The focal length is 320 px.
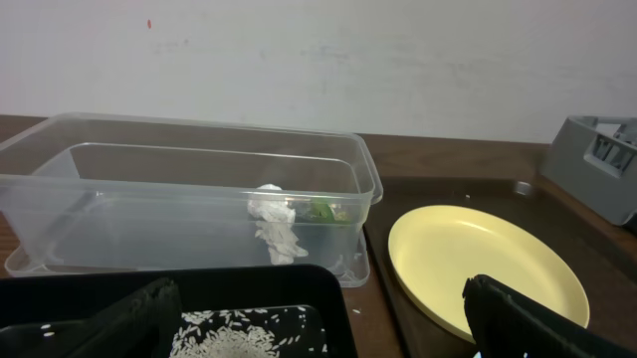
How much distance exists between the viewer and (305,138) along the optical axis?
356 millimetres

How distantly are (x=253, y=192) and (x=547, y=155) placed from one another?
0.533 meters

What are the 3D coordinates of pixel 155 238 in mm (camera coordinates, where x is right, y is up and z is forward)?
(-139, -49, 269)

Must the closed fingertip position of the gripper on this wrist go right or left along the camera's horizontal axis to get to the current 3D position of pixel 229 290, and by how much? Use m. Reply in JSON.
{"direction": "left", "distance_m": 0.073}

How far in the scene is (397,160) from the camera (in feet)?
1.775

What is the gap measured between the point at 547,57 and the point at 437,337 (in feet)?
1.873

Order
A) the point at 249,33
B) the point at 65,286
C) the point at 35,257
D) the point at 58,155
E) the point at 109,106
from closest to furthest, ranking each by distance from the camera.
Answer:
the point at 65,286 < the point at 35,257 < the point at 58,155 < the point at 249,33 < the point at 109,106

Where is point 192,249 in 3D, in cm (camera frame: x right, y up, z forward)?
(-11.1, -6.0, 27.8)

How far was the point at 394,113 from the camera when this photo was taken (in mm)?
608

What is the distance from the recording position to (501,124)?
64.2 cm

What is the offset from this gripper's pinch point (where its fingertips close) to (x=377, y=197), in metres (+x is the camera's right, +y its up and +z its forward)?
(0.046, 0.019, 0.163)

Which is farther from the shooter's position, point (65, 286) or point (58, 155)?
point (58, 155)

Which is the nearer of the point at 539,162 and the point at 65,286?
the point at 65,286

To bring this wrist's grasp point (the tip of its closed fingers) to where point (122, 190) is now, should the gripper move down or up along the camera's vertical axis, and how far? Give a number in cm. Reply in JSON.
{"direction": "up", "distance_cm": 2.6}

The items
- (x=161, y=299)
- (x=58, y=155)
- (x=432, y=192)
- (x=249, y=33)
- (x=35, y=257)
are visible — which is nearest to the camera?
(x=161, y=299)

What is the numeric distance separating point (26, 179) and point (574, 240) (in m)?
0.555

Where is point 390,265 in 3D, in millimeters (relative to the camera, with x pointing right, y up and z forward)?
(71, -87, 329)

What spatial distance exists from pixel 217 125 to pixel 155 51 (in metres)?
0.270

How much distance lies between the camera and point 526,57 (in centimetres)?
57.8

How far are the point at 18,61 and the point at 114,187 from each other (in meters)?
0.467

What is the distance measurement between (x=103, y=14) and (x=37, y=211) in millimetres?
380

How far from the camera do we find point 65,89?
52.9 cm

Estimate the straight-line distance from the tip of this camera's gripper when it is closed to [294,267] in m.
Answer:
0.171

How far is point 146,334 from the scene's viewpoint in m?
0.081

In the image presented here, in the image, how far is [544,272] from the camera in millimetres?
331

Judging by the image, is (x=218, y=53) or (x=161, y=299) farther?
(x=218, y=53)

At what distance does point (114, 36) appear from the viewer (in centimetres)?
49.9
